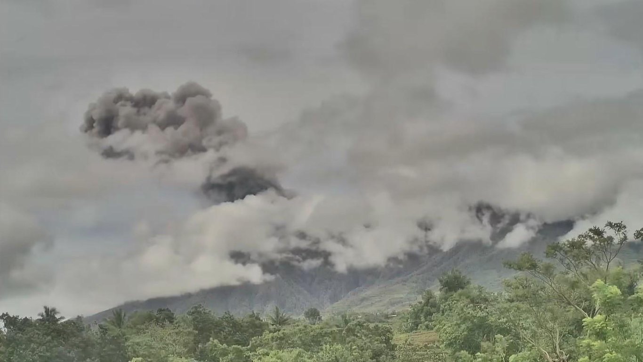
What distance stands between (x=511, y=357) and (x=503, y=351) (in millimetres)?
9260

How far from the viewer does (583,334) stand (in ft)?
137

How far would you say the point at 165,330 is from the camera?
67312mm

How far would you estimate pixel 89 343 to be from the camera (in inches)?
1999

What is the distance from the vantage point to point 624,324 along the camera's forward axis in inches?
890

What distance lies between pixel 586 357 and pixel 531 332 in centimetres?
1857

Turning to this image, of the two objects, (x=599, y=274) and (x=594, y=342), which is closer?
(x=594, y=342)

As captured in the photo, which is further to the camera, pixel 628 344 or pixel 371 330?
pixel 371 330

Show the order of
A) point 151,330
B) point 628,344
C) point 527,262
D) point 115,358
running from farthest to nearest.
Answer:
point 151,330 > point 115,358 > point 527,262 > point 628,344

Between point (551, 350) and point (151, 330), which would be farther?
point (151, 330)

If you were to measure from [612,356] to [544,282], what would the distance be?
19839 millimetres

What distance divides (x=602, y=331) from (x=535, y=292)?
55.3 feet

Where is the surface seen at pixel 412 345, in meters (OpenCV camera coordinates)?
(9.41, 17.00, 55.66)

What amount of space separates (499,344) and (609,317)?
18.7 metres

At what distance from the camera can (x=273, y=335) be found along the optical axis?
54.9 metres

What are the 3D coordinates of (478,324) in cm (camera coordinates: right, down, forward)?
(1410, 1280, 4825)

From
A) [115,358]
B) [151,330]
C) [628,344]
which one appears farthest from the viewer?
[151,330]

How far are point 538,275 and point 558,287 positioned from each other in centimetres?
157

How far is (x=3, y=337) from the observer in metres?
44.4

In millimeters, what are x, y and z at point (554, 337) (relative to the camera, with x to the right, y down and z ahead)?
(16515, 11104, 38219)

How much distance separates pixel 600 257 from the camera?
41562 millimetres

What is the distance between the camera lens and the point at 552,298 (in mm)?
37938

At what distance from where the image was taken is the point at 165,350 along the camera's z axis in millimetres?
54156
